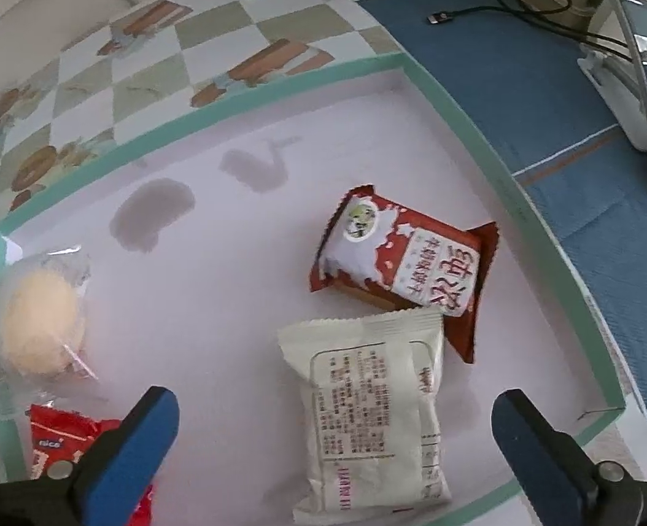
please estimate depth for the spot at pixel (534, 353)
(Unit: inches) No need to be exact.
6 inches
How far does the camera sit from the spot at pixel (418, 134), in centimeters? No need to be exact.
21 centimeters
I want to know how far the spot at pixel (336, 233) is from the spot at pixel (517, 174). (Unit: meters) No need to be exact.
0.12 meters
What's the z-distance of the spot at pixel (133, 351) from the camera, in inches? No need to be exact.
7 inches
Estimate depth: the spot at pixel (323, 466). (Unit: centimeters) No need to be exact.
13 centimeters
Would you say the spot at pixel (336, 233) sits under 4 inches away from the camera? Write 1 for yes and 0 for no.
0
